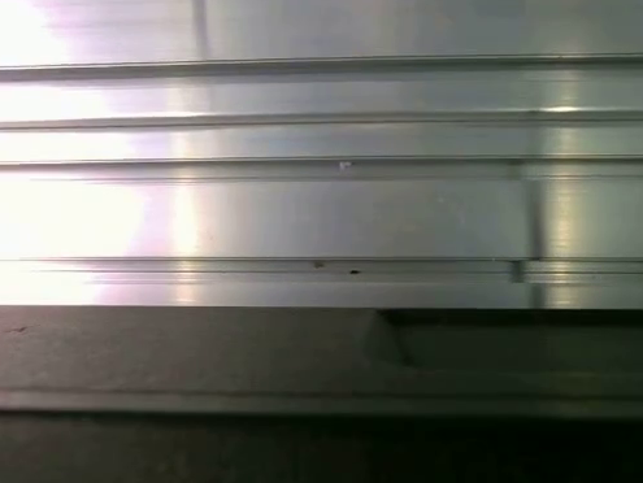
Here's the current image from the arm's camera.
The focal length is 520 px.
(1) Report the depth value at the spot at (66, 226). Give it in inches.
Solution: 9.2 inches
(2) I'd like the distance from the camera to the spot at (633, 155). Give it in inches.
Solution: 8.0 inches
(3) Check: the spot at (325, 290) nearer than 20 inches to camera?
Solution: Yes
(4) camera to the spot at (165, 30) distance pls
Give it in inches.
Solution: 8.6 inches
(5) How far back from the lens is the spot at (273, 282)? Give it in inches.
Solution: 8.8 inches
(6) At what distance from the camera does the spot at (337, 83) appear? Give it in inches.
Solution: 8.4 inches
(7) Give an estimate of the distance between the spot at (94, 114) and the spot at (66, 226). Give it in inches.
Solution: 2.0 inches
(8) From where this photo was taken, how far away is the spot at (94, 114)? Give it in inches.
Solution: 8.8 inches
